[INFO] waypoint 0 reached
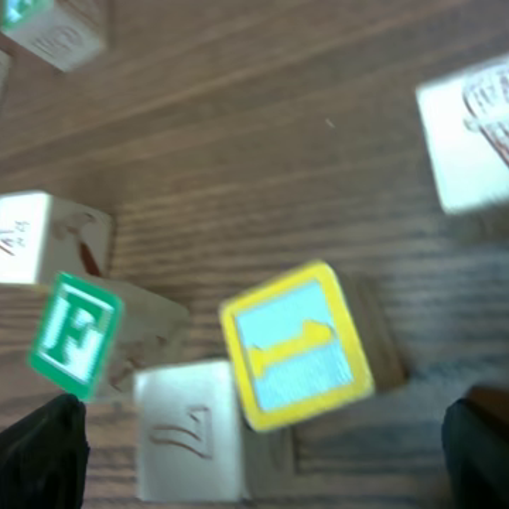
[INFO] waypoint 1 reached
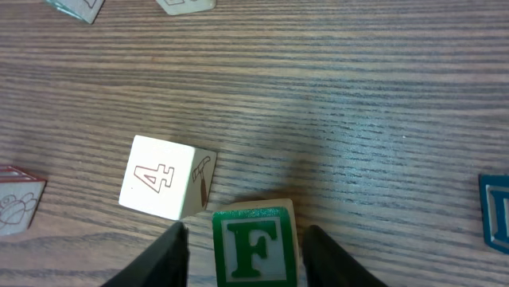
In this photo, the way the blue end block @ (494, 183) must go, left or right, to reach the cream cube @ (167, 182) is left.
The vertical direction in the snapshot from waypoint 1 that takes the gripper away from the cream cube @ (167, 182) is down.
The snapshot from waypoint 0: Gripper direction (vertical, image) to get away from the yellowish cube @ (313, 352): down.
